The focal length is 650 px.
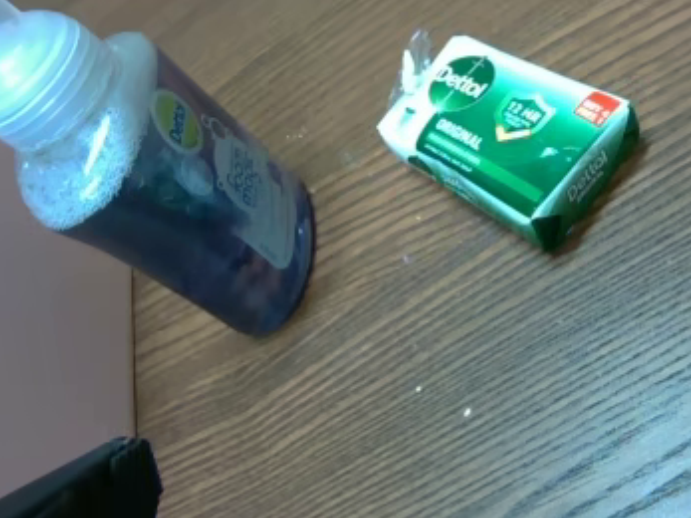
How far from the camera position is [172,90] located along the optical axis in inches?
9.19

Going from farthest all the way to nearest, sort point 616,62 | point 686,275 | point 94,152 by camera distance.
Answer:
point 616,62 → point 94,152 → point 686,275

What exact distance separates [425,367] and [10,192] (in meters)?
0.20

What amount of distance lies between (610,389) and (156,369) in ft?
0.65

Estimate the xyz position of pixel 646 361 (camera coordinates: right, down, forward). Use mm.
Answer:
(91, 31, 184)

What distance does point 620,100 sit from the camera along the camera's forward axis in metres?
0.20

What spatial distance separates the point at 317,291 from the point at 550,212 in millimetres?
107

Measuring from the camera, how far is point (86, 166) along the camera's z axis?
0.688 feet

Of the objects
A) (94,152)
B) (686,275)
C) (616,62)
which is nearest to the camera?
(686,275)

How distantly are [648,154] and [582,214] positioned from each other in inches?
1.28

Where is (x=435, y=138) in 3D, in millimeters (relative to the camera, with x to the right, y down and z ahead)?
(34, -45, 237)

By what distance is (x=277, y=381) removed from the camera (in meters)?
0.26

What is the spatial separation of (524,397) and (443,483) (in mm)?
37

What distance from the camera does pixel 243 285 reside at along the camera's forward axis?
0.824ft

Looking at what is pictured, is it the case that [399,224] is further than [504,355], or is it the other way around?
[399,224]

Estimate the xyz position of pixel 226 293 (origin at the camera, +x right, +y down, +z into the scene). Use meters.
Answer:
(-0.043, 0.013, 0.251)

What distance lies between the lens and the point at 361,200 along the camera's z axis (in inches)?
11.15

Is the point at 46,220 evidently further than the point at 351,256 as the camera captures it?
No

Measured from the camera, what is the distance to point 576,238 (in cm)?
21.6

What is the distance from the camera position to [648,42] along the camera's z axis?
0.774ft

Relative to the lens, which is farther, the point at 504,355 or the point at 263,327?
the point at 263,327

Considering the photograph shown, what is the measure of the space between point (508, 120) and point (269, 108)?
0.17m

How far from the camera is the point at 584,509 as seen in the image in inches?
6.92
